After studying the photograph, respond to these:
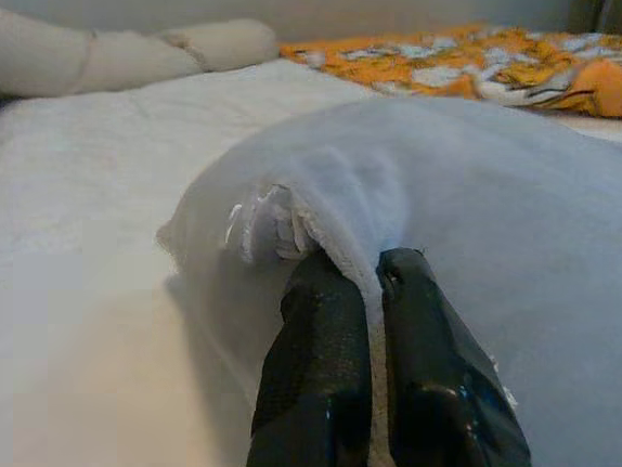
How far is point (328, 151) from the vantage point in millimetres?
114

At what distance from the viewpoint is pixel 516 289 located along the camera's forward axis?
100 mm

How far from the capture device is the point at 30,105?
0.945 m

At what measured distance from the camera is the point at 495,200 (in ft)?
0.398

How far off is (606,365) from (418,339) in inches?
1.96

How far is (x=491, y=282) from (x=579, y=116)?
794mm

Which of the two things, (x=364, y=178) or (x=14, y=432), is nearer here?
(x=364, y=178)

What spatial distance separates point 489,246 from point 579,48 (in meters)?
1.360

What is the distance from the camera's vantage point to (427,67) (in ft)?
3.483

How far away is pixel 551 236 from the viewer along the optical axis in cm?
11.2

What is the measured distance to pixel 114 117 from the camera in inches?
34.34

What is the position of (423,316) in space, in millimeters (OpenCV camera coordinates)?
(17, 13, 67)

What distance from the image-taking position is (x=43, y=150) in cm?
74.8

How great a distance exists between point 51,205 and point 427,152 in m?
0.567

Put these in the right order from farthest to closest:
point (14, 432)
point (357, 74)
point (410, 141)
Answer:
point (357, 74) → point (14, 432) → point (410, 141)

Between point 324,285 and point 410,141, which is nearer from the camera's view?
point 324,285

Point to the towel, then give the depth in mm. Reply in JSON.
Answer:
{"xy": [497, 225], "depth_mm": 115}

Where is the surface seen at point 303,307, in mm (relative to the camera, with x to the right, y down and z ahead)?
(-1, 12, 70)
